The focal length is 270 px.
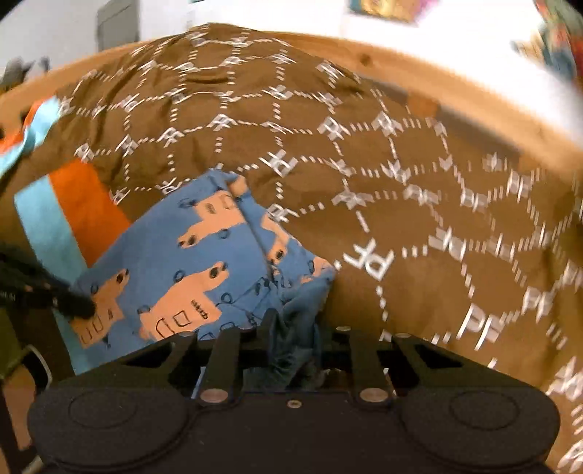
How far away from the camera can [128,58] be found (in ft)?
1.028

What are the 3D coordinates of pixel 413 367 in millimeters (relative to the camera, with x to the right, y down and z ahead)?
(33, 32, 66)

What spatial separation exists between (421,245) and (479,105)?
0.260m

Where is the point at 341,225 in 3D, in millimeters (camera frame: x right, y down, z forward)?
(40, -24, 231)

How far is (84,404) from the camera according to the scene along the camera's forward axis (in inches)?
1.61

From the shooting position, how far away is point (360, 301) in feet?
0.615

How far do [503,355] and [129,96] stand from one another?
51.9 centimetres

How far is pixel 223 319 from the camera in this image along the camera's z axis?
0.552 ft

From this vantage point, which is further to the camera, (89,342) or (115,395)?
(89,342)

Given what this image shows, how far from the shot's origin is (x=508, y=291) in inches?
6.86

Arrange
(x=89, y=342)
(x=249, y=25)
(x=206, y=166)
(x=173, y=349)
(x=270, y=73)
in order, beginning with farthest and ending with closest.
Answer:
1. (x=249, y=25)
2. (x=270, y=73)
3. (x=206, y=166)
4. (x=89, y=342)
5. (x=173, y=349)

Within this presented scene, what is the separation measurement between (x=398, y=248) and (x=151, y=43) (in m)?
0.526

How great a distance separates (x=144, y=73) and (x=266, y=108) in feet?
0.705

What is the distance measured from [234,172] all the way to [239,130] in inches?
2.45

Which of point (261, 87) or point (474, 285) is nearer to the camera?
point (474, 285)

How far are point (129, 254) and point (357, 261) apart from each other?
0.186 metres

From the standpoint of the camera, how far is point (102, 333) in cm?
17.1

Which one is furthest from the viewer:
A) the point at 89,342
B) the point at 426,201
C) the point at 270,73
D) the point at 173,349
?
the point at 270,73

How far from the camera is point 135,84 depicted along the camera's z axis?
30.3 cm

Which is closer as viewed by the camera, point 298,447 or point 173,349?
point 298,447

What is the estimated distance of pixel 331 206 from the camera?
0.253 meters

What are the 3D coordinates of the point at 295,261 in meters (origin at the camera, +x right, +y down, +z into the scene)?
(0.000, 0.006, 0.209)

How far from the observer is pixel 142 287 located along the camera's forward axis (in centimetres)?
18.4
